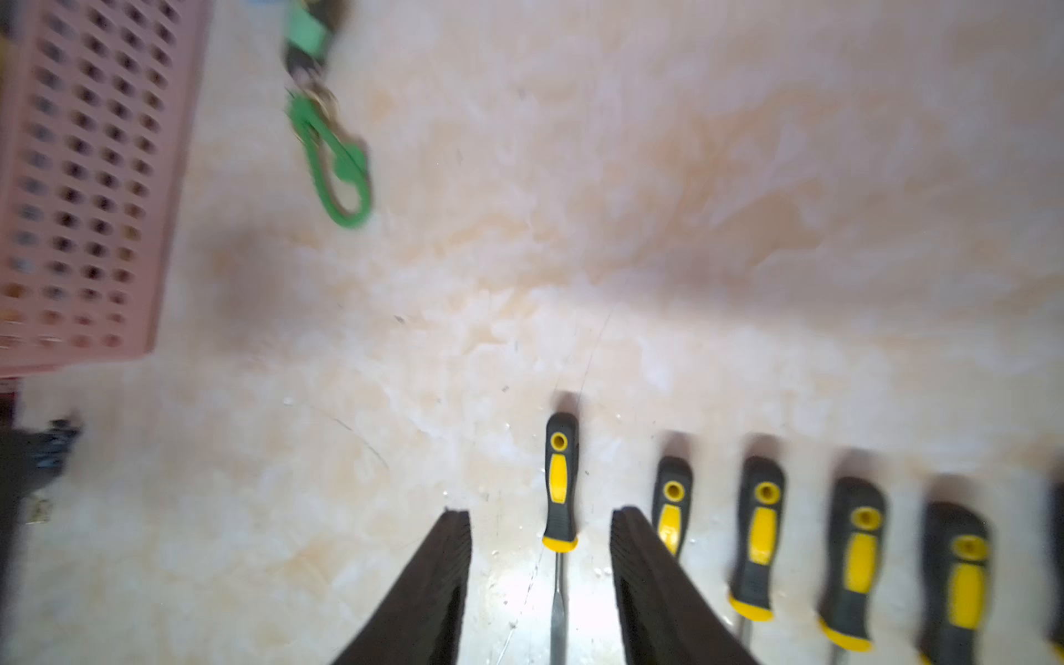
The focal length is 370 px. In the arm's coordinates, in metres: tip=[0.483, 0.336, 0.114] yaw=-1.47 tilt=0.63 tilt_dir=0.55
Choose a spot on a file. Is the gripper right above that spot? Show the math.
File: pixel (560, 490)
Going straight down, the gripper lands at: (593, 455)
Gap right in the image ~ -0.015 m
Gap up in the image ~ -0.015 m
Image right, in the arm's axes = (cos(yaw), sin(yaw)) = (cos(-1.47), sin(-1.47)) = (0.101, -0.995)
Image up, in the arm's axes = (-sin(yaw), cos(yaw)) = (0.995, 0.101)
Move = gap right * image right + gap up * image up = -0.015 * (0.101, -0.995) + (-0.015) * (0.995, 0.101) = (-0.016, 0.013) m
New position = tip + move = (0.483, 0.336) + (-0.016, 0.013) = (0.467, 0.349) m
Length of the move = sqrt((-0.016)**2 + 0.013**2) = 0.021 m
Lined up (within 0.02 m)? 0.021 >= 0.02, so no
